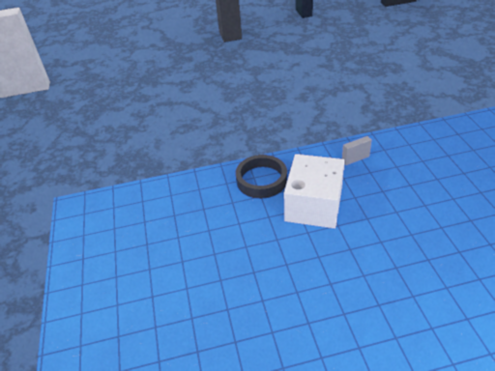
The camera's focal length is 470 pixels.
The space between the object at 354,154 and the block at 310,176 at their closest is 2.4 inches.
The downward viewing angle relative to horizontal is 43°.
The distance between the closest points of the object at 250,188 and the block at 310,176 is 0.6 inches.
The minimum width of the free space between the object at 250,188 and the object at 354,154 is 4.4 inches.
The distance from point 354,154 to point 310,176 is 5.8 inches.
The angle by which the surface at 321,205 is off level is 90°.
